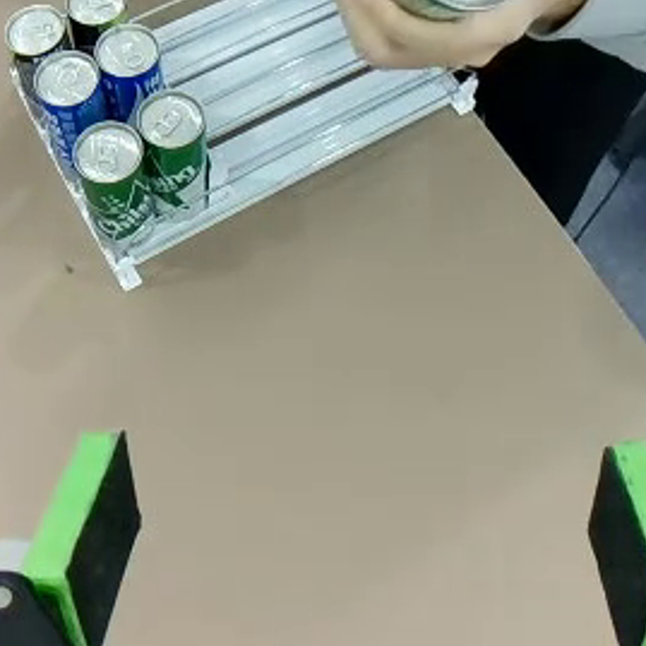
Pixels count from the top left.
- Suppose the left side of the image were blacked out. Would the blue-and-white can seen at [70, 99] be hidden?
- yes
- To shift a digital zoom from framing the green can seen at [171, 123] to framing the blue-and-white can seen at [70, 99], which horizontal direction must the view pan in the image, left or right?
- left
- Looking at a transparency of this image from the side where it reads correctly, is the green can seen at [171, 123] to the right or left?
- left
